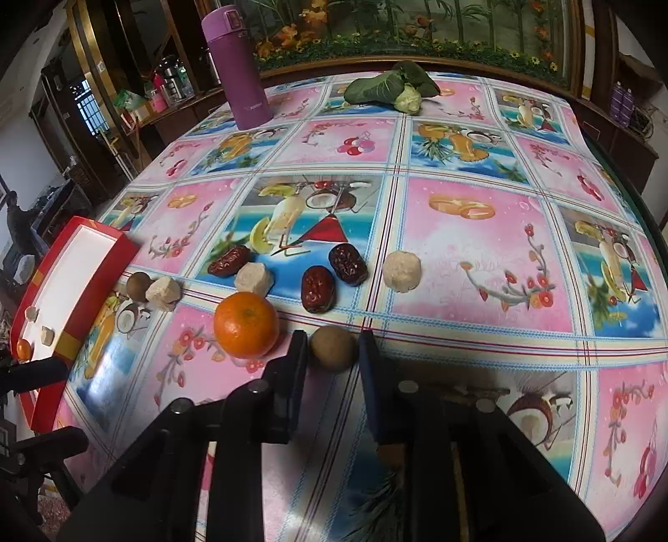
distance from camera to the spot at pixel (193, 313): 158 millimeters.
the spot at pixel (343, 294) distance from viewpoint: 147 millimeters.
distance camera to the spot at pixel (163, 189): 293 millimeters.
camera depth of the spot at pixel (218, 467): 44 millimeters.
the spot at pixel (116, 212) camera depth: 289 millimeters.
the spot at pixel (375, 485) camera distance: 84 millimeters.
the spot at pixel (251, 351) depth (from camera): 116 millimeters.
